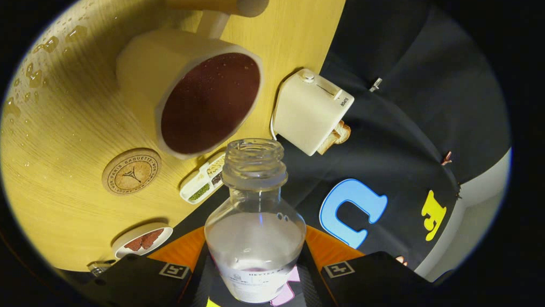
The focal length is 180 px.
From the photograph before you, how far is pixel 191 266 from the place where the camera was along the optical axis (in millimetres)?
71

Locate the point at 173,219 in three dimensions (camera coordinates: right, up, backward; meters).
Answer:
(-0.263, -0.207, -0.390)

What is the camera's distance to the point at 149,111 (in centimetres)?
6.2

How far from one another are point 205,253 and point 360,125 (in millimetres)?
903

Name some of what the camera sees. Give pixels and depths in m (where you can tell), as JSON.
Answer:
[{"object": "cream cup", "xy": [189, 95]}, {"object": "round cork coaster", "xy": [132, 171], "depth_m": 0.177}, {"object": "white boxy appliance", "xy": [312, 110], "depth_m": 0.373}, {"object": "clear glass bottle", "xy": [254, 219]}, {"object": "wooden table", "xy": [70, 111]}]

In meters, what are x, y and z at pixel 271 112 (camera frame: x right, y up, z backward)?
(-0.002, 0.135, -0.491)

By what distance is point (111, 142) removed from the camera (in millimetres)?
128

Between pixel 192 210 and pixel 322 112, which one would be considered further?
pixel 192 210

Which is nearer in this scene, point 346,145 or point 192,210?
point 192,210

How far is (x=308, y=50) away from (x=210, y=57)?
0.431 metres

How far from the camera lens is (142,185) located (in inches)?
8.31

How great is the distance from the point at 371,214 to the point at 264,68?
0.756 m

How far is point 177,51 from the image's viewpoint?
0.058 m

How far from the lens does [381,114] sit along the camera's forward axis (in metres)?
0.846

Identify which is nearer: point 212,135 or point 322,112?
point 212,135

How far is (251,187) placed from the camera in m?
0.087

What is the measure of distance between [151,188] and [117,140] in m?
0.142

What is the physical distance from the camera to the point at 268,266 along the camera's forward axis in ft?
0.268
